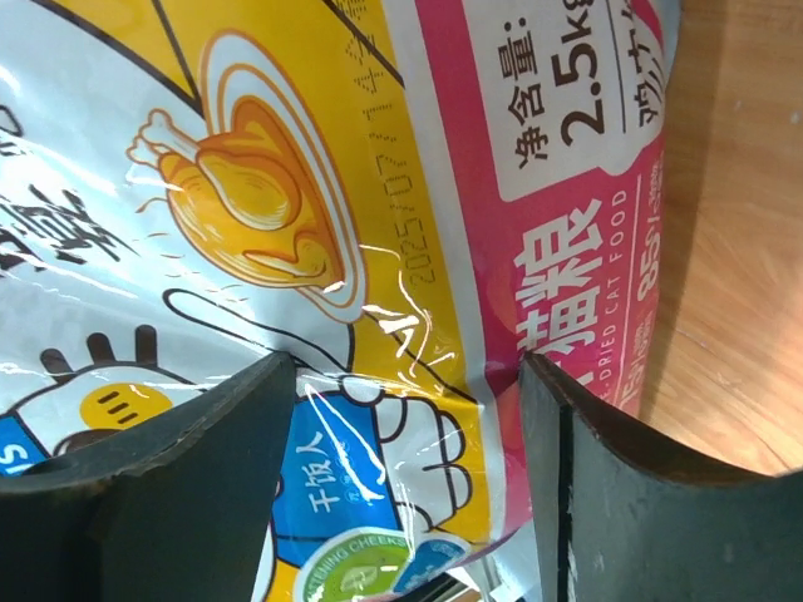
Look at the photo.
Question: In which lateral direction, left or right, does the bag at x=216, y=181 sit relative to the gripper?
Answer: Left

